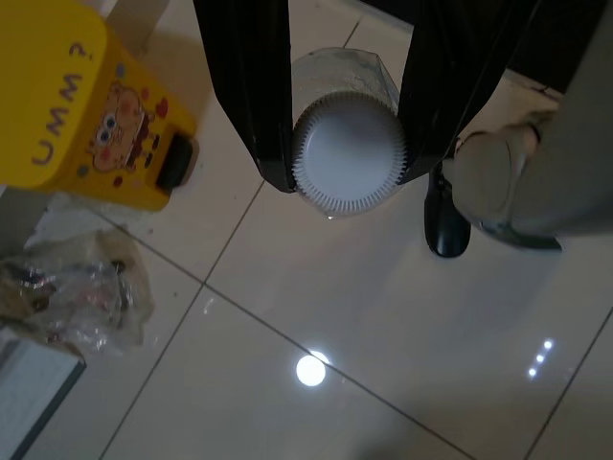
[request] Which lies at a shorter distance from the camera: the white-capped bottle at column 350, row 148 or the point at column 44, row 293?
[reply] white-capped bottle at column 350, row 148
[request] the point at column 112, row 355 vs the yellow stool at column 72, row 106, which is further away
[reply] point at column 112, row 355
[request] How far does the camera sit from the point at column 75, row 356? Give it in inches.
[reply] 24.4
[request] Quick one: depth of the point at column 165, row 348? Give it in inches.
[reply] 26.4
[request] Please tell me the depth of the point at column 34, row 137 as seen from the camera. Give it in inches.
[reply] 16.2
